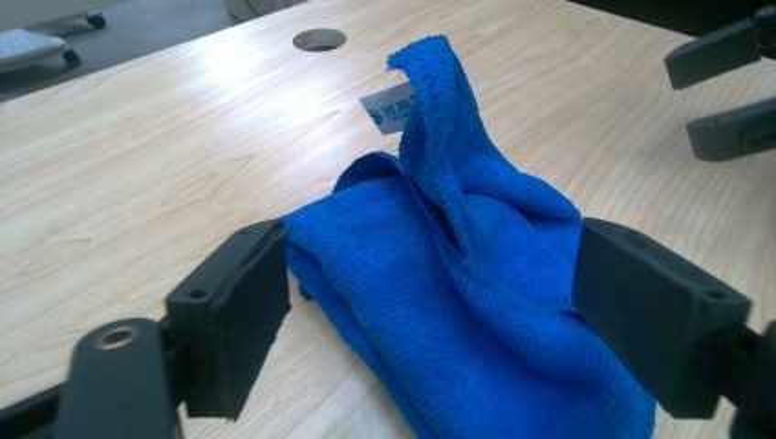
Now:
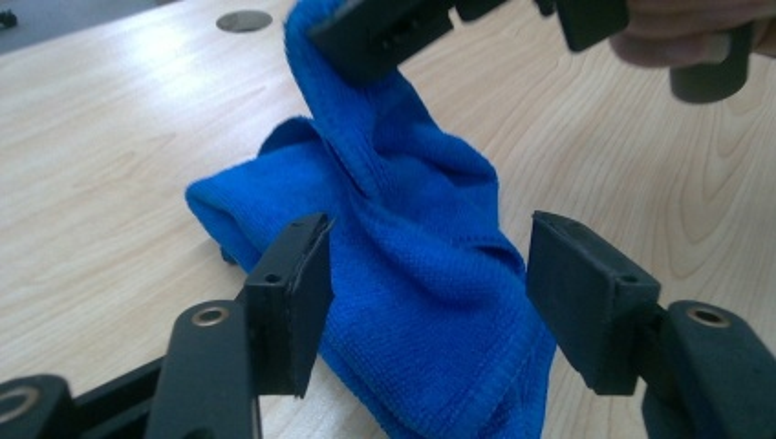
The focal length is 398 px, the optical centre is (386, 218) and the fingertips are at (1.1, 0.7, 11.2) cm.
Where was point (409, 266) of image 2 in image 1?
[504, 333]
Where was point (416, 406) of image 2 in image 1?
out of view
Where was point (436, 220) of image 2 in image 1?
[520, 272]
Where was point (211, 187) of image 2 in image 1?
[296, 225]
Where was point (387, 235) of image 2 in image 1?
[480, 295]
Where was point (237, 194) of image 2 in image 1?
[321, 236]
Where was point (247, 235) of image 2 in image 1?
[333, 282]
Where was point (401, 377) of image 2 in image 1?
out of view
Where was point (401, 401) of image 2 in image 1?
out of view
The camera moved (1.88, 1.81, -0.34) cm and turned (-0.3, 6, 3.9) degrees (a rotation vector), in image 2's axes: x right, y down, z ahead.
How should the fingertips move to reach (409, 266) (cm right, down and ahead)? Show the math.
Same point in image 1: (504, 333)
Lens distortion: small
With the camera's turn undone = (504, 333) rotated by (0.3, -6, -3.9) degrees = (467, 321)
Disparity in x = 467 - 409 = 58 px
Pixels from centre = 467 - 386 = 81 px
Depth = (focal length * move right - pixels from centre * move ahead) / disparity = (398 * 1.88 - 81 * (-0.34)) / 58 = (748.24 - (-27.54)) / 58 = 775.78 / 58 = 13.4 cm
Right of the camera = (x - centre x) * depth / focal length = (409 - 386) * 13.4 / 398 = 0.8 cm
Down from the camera = (y - centre y) * depth / focal length = (266 - 218) * 13.4 / 398 = 1.6 cm
From the fingertips = (right, down, depth) - fingertips = (0.8, 1.6, 13.4) - (1.1, 0.7, 11.2) = (-0.3, 0.9, 2.2) cm
Is that point where the fingertips would close? no
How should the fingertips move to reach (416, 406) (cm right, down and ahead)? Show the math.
Same point in image 1: out of view, so can't triangulate
Depth ~ 11.5 cm
Right of the camera = (x - centre x) * depth / focal length = (416 - 386) * 11.5 / 398 = 0.9 cm
Down from the camera = (y - centre y) * depth / focal length = (406 - 218) * 11.5 / 398 = 5.4 cm
From the fingertips = (right, down, depth) - fingertips = (0.9, 5.4, 11.5) - (1.1, 0.7, 11.2) = (-0.2, 4.7, 0.3) cm
Is that point where the fingertips would close? no
